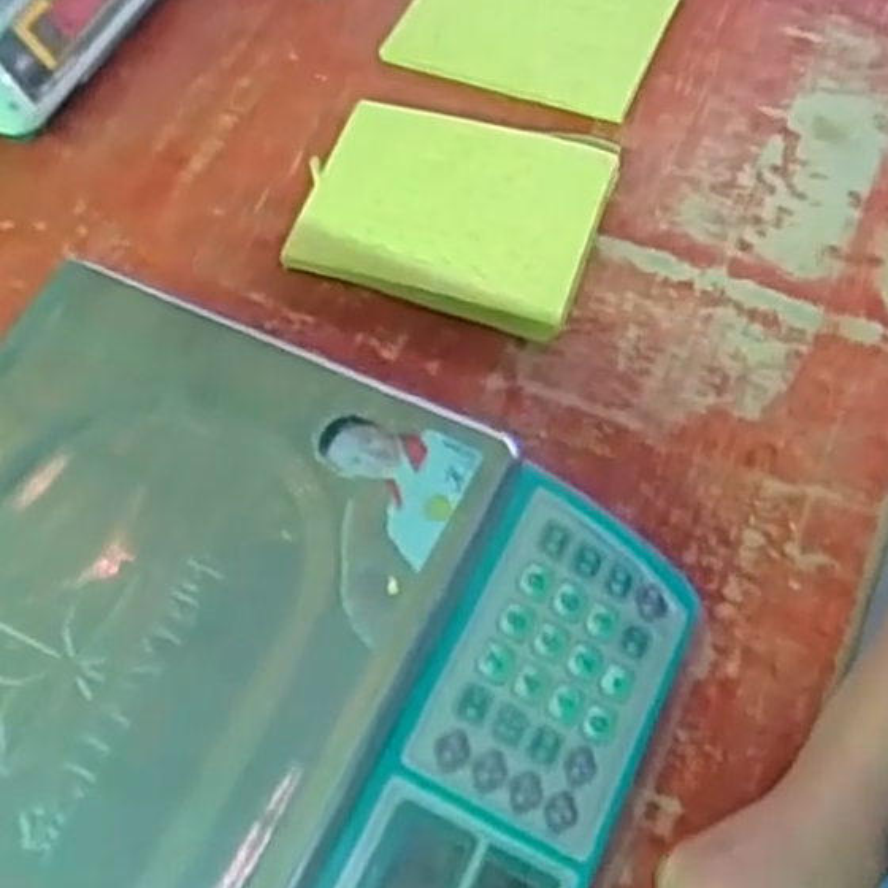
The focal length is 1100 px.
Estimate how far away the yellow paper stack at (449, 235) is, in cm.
61.6
